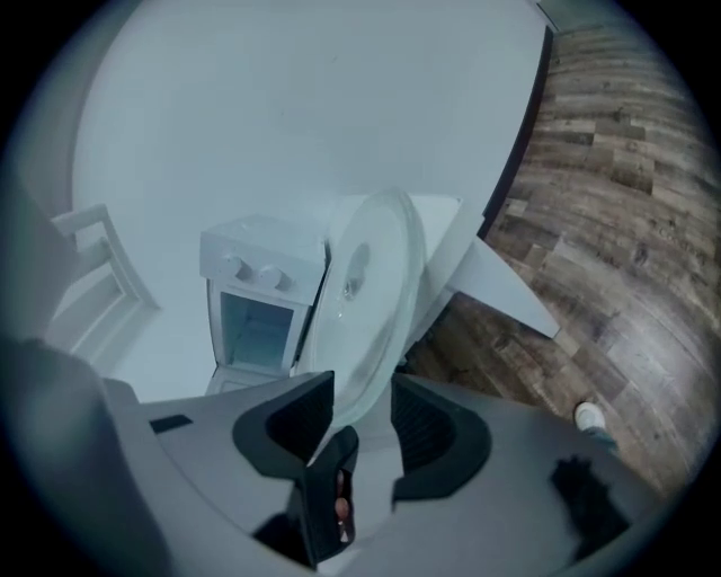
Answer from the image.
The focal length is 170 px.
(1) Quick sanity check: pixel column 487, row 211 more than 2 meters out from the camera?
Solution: nope
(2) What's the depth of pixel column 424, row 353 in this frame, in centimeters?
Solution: 100.7 centimeters.
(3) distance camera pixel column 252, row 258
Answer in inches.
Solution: 10.5 inches, roughly.
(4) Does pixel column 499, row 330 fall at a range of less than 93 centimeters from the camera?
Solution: yep
